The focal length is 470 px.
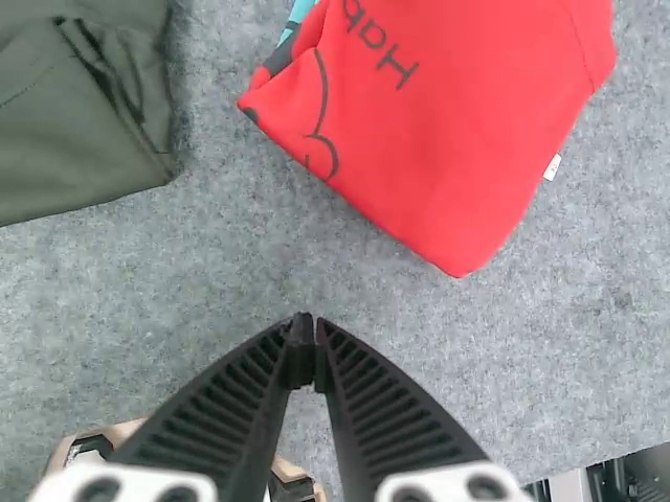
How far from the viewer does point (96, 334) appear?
234mm

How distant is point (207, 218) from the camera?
0.24 meters

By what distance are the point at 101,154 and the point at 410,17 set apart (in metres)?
0.16

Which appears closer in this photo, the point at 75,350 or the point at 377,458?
the point at 377,458

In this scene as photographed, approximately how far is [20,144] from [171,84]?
0.07m

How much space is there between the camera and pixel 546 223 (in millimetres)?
284

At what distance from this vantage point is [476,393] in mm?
279

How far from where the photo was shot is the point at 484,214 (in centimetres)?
23.9

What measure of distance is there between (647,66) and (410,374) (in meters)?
0.24

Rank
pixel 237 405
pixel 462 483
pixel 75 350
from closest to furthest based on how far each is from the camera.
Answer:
pixel 462 483 → pixel 237 405 → pixel 75 350

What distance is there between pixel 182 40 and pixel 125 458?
0.698 ft

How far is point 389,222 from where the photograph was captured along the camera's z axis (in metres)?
0.24

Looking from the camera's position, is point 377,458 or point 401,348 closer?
point 377,458

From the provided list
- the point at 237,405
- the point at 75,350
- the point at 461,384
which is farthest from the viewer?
the point at 461,384

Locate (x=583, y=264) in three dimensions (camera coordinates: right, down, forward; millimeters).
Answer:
(154, 10, 291)

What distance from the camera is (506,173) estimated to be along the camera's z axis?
23.8 cm

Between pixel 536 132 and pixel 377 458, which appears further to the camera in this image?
pixel 536 132

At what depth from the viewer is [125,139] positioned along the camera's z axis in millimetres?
233

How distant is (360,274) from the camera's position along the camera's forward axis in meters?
0.26

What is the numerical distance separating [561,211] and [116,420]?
0.27 meters

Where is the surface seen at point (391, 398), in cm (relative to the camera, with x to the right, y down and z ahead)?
(1.2, 3.2, 9.9)

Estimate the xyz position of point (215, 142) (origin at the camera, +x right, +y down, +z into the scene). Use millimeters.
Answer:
(-59, -53, 242)

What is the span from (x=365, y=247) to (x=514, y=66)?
11.7 cm
